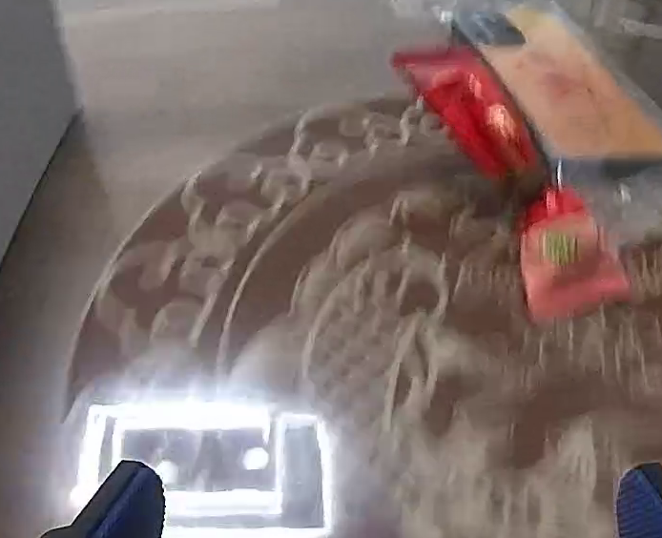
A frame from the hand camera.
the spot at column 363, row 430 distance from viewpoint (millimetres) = 172
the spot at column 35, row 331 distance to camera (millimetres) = 195
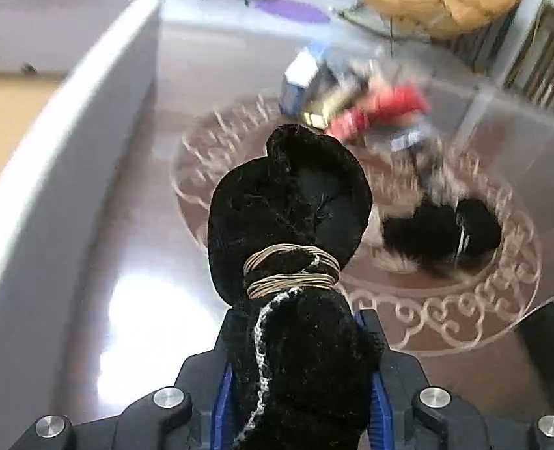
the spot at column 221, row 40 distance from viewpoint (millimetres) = 517
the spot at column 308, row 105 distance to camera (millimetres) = 415
